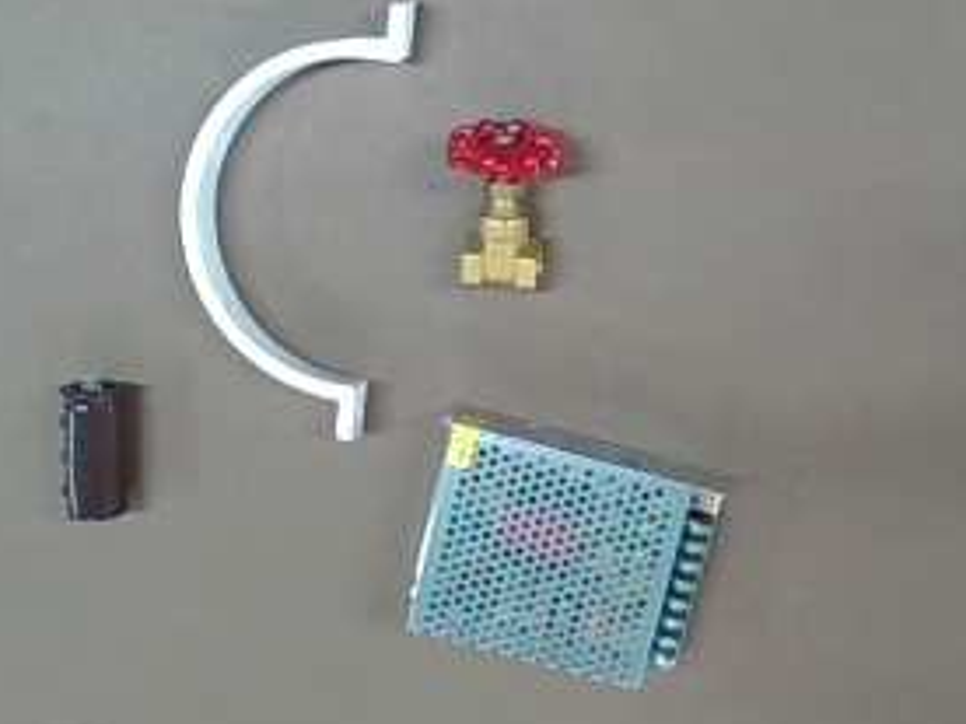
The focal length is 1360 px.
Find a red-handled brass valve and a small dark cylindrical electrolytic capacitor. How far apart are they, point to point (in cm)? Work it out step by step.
Red-handled brass valve: pixel (509, 152), depth ≈ 58.0 cm
Small dark cylindrical electrolytic capacitor: pixel (96, 407), depth ≈ 62.1 cm
Offset in the image plane ≈ 22.3 cm
Depth offset = 62.1 - 58.0 = 4.1 cm
Distance = √(offset in the image plane² + depth offset²) = √(22.3² + 4.1²) = 22.7 cm
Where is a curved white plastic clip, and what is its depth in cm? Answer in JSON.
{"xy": [208, 162], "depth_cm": 61.2}
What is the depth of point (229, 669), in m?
0.662
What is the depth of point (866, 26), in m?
0.600
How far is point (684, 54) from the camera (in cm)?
60.7
